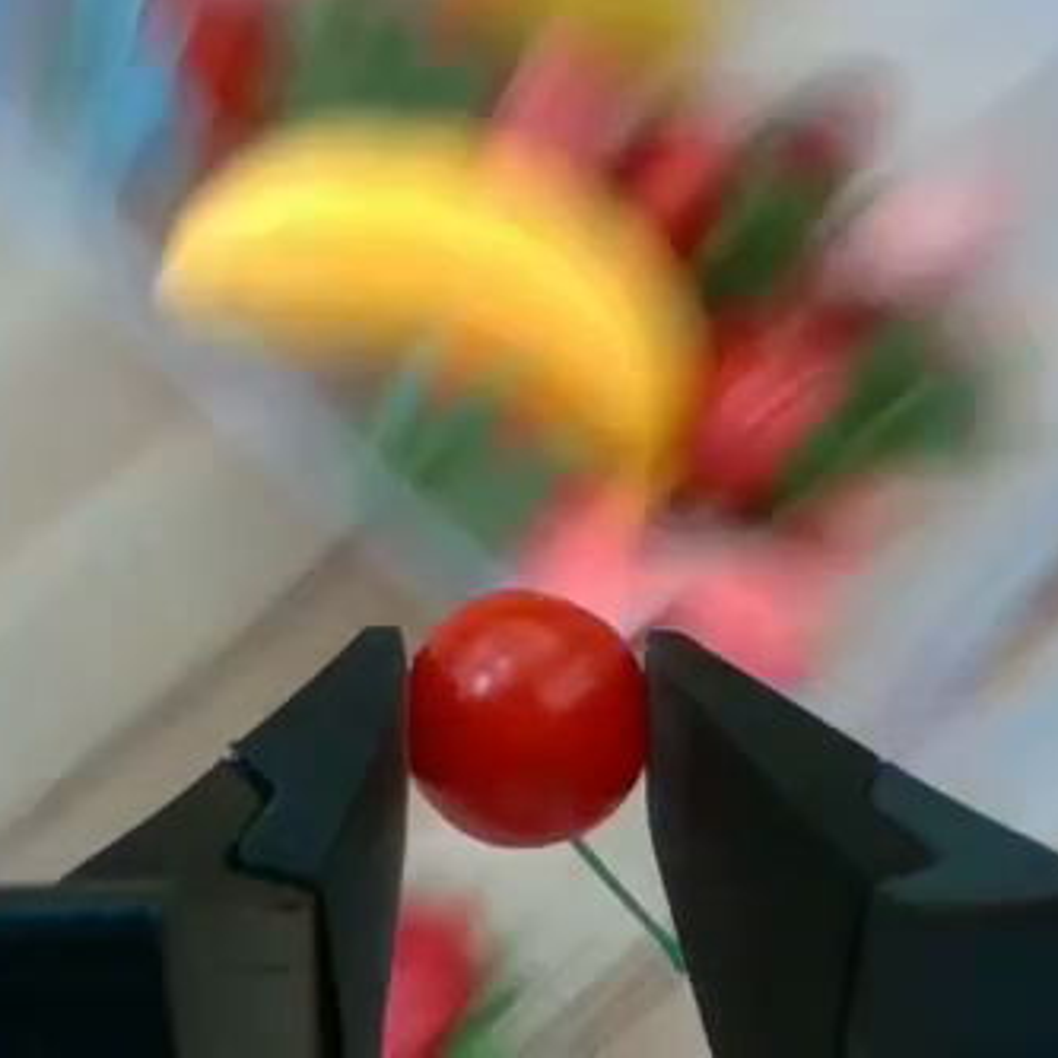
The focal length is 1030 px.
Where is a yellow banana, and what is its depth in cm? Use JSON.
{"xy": [386, 233], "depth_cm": 16.0}
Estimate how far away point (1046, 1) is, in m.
0.228
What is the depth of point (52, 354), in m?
0.180
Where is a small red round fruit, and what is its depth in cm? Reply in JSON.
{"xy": [525, 675], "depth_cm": 9.4}
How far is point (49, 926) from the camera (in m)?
0.035
